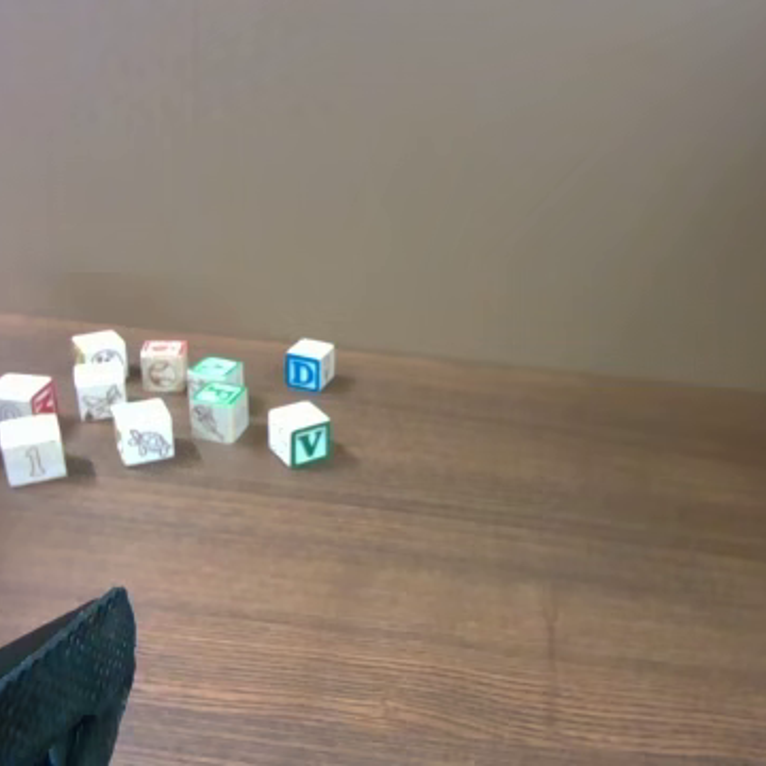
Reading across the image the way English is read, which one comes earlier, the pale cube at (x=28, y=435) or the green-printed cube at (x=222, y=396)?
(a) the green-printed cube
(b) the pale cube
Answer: (b)
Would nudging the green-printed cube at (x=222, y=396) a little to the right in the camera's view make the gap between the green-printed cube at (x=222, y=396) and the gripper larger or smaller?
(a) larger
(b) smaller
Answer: (b)
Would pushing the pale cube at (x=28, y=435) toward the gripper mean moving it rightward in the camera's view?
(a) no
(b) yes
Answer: (b)
